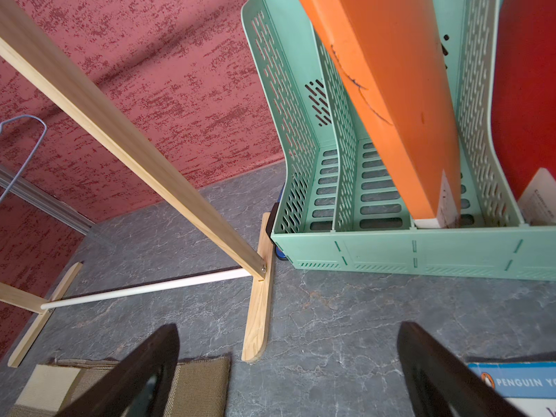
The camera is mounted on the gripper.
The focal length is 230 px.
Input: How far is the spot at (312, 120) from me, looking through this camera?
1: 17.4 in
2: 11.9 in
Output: 1: 17.4 in
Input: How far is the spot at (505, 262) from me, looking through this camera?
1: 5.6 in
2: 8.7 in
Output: 2: 8.7 in
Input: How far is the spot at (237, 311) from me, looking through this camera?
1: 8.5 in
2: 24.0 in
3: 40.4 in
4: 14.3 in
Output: 4: 14.3 in
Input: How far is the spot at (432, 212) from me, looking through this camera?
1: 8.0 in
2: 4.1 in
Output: 1: 8.0 in
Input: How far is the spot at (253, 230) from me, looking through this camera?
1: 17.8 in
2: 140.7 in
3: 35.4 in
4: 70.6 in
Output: 1: 17.8 in
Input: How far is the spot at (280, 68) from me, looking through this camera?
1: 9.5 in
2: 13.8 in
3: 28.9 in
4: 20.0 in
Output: 2: 13.8 in
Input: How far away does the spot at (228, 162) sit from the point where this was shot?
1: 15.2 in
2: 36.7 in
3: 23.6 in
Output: 3: 23.6 in
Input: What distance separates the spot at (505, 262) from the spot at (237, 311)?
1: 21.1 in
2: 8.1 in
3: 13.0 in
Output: 3: 13.0 in
